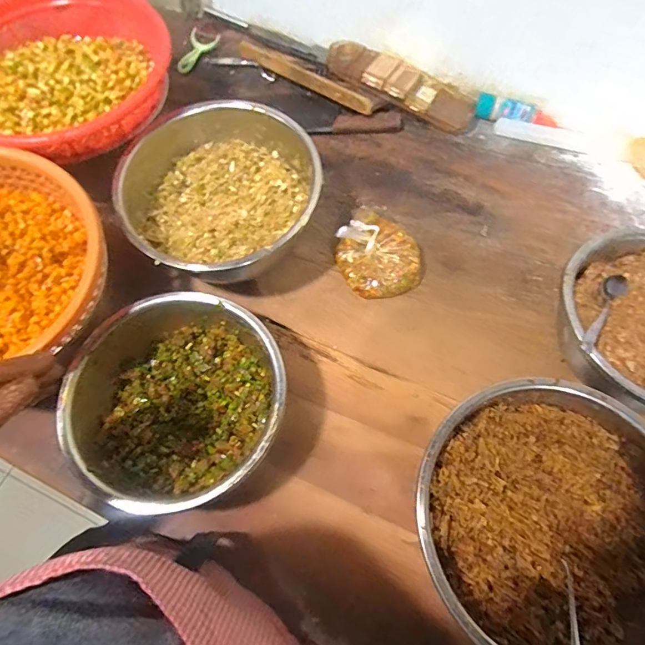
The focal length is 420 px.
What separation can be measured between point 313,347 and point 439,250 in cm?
25.6

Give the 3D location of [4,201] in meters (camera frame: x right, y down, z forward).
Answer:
(-0.401, -0.152, 0.535)

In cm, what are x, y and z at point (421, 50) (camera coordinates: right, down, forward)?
(18.1, -49.9, 77.8)

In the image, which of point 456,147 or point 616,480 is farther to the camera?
point 456,147

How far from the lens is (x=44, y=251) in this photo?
1.675 ft

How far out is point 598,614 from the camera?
16.12 inches

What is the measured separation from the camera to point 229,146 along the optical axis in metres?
0.66

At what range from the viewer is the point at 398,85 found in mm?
758

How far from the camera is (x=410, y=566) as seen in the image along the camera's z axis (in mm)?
500

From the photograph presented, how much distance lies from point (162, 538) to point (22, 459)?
0.22m

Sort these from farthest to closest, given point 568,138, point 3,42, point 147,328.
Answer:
point 568,138
point 3,42
point 147,328

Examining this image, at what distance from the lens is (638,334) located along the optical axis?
0.51m

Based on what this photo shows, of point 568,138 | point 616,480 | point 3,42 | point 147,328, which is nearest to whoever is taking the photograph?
point 616,480

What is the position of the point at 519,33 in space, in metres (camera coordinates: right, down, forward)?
(0.330, -0.485, 0.711)

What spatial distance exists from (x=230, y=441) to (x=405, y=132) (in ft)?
2.01

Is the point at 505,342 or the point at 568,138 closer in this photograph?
the point at 505,342

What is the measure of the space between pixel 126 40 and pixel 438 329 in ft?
2.11

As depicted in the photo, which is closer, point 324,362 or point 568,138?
point 324,362

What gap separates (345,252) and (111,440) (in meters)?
0.40

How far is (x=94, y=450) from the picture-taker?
51.1 centimetres

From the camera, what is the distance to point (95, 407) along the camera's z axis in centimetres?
53.7

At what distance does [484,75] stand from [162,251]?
64.6 centimetres

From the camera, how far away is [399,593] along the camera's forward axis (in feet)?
1.61
